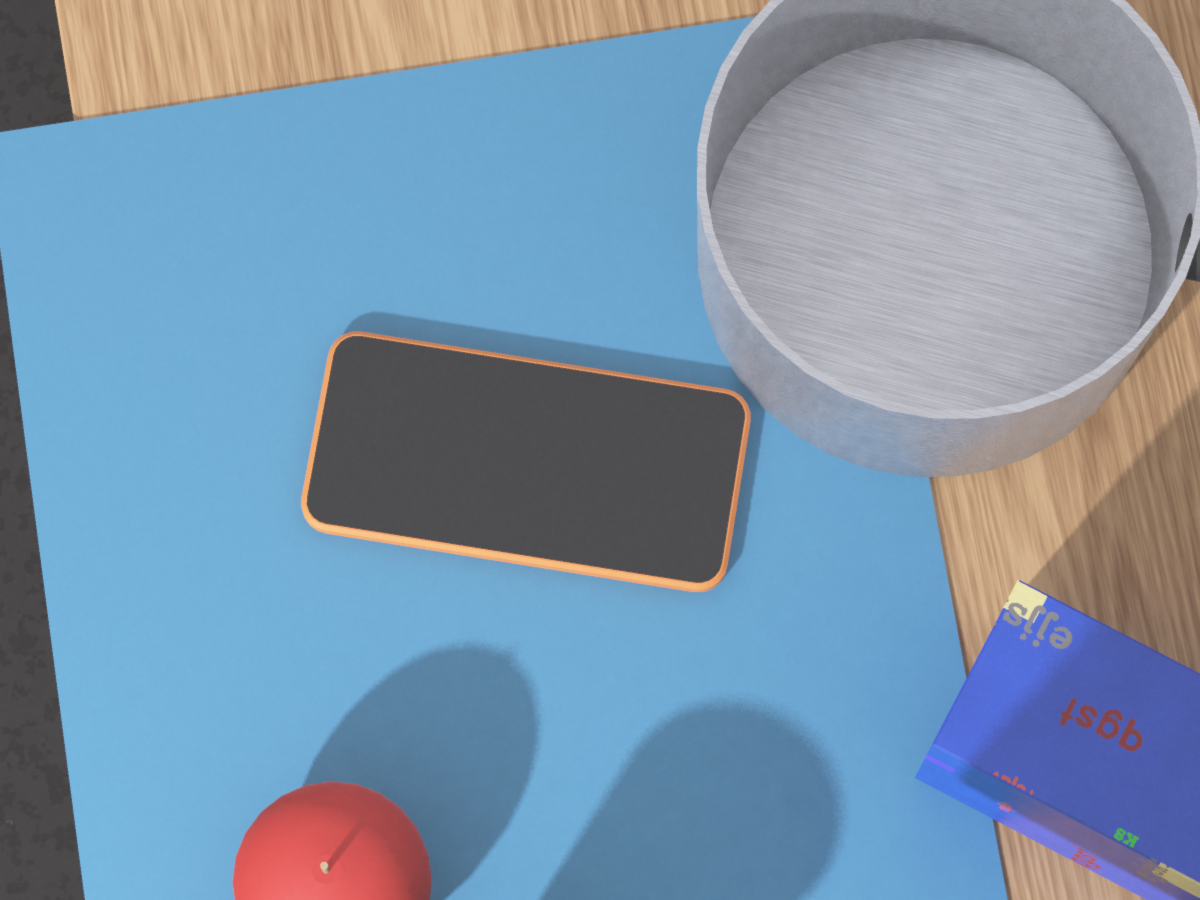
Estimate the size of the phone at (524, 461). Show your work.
Real size ≈ 15.0 cm
Edge pixels: (315, 428), (738, 495)
Size in pixels = √((738 − 315)² + (495 − 428)²) = 428 px
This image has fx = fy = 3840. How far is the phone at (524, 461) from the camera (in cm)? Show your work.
Distance = focal length × real size ÷ size in pixels = 3840 × 15.0 ÷ 428 = 134.6 cm
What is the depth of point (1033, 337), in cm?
136.1
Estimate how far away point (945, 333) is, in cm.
136.2
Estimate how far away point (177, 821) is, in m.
1.32
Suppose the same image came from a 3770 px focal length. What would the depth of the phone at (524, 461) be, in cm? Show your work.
Distance = focal length × real size ÷ size in pixels = 3770 × 15.0 ÷ 428 = 132.1 cm
